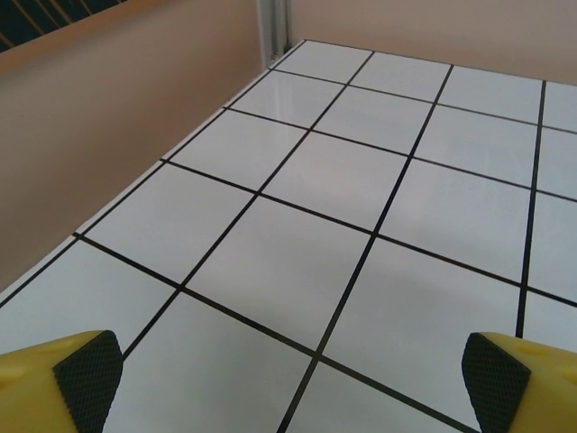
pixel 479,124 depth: 13.7in
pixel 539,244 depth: 9.8in
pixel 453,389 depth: 7.4in
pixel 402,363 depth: 7.8in
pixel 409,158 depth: 12.5in
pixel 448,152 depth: 12.6in
